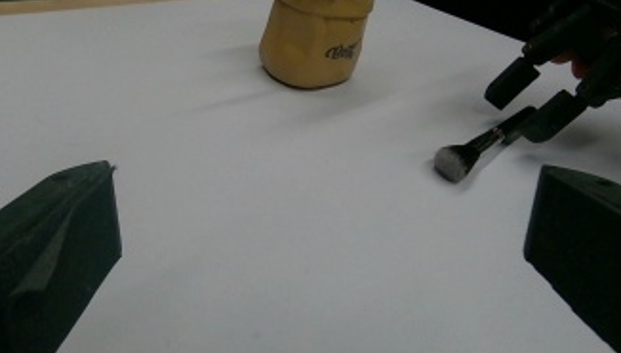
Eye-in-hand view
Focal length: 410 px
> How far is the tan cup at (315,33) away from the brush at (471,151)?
roughly 136 millimetres
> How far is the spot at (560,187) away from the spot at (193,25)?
roughly 386 millimetres
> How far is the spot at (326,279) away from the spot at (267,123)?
roughly 130 millimetres
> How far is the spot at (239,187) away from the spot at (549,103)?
roughly 226 millimetres
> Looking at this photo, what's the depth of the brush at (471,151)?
roughly 271 millimetres
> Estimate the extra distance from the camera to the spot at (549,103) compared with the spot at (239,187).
roughly 75 millimetres
